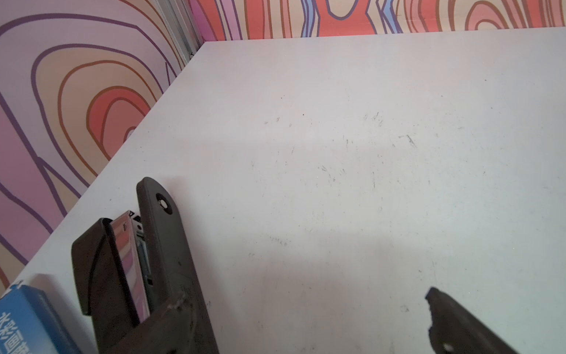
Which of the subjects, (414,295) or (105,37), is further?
(105,37)

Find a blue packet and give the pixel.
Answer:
[4, 335]

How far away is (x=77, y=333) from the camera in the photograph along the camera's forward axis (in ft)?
0.58

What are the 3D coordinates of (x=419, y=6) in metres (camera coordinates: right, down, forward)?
(0.200, -0.232, 0.330)

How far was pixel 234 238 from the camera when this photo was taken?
197mm

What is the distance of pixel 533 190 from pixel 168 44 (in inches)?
19.77

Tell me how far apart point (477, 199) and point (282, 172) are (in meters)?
0.16

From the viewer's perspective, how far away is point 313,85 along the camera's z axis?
29.8 cm

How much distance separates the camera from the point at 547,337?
0.12 meters

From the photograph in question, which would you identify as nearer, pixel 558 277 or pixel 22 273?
pixel 558 277

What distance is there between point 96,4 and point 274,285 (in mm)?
365

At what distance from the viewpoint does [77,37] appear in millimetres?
291

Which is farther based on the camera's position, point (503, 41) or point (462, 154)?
point (503, 41)

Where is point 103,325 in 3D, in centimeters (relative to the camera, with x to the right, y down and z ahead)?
(-9.8, 7.7, 15.0)

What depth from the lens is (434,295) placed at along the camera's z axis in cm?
8.5

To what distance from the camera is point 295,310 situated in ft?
0.52

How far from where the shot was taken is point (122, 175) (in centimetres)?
26.4

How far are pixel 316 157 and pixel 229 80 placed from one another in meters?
0.18
